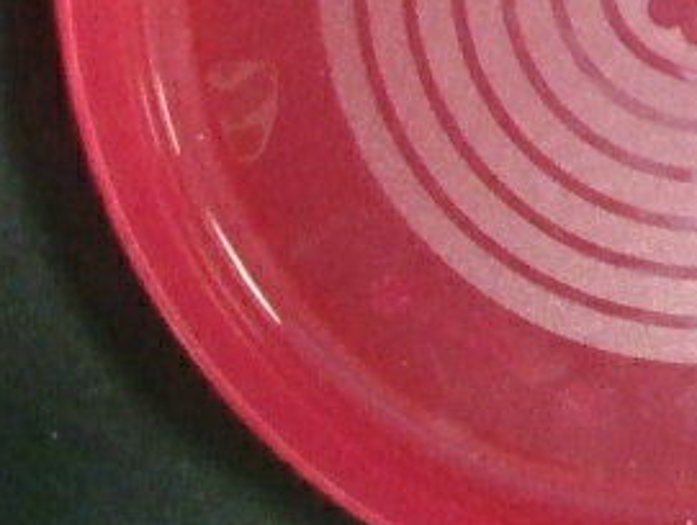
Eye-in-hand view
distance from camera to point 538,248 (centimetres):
22.8
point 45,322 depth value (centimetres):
22.6
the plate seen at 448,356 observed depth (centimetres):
22.7
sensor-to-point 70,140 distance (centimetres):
22.7
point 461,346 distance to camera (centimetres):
22.7
